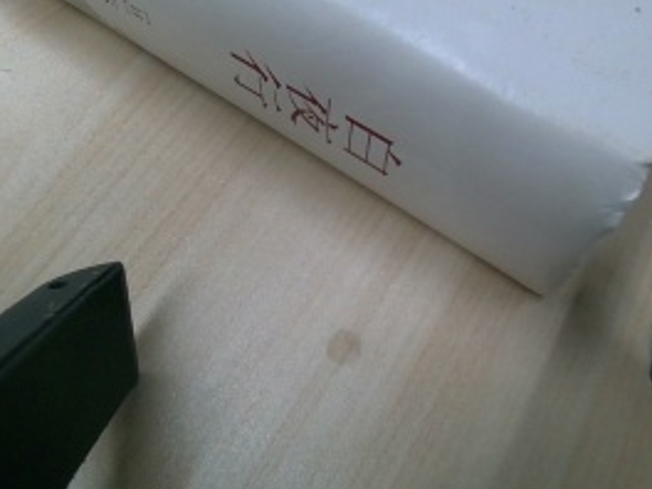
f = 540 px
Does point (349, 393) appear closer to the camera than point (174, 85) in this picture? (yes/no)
Yes
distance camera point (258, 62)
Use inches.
Approximately 3.9 inches.
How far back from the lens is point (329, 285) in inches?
I'd say 4.1 inches.
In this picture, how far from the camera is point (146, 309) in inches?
The camera is 4.0 inches from point (146, 309).
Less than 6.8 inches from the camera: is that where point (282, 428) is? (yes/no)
Yes
